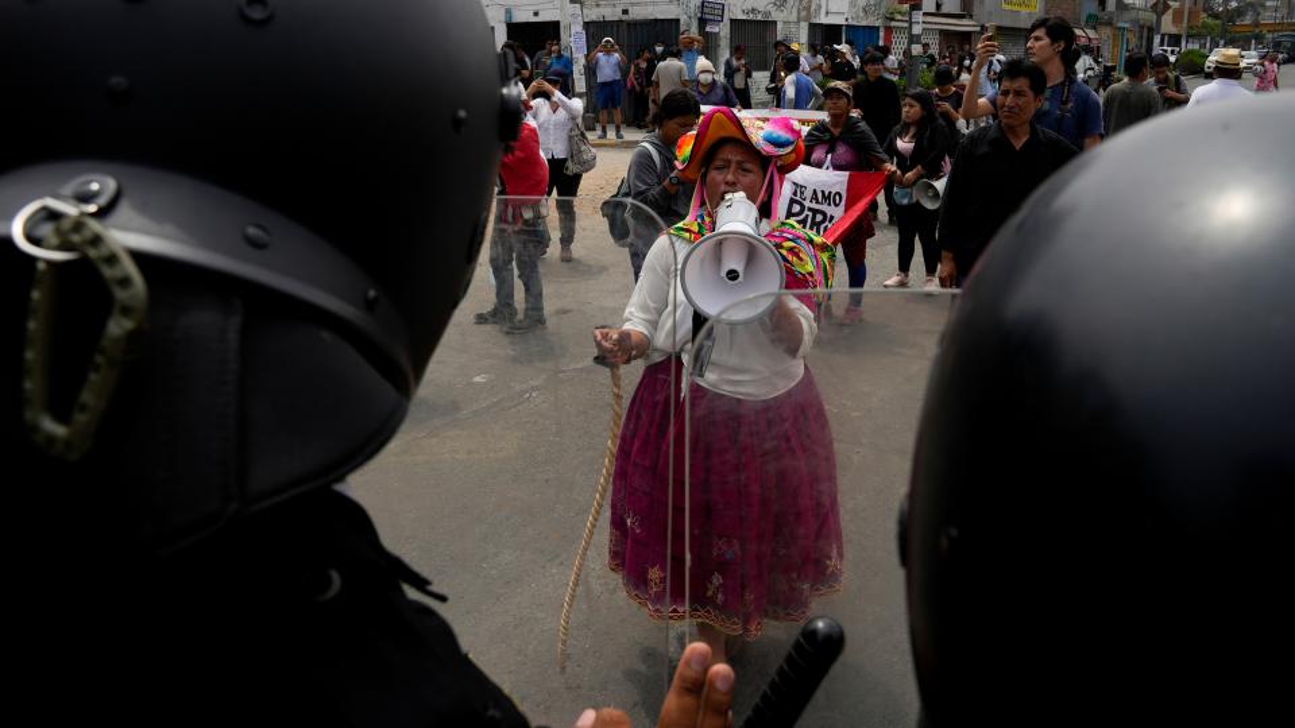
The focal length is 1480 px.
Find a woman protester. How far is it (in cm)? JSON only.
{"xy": [727, 419], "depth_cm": 375.4}
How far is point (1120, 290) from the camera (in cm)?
254.0
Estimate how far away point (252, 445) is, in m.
2.616
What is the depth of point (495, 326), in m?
4.630
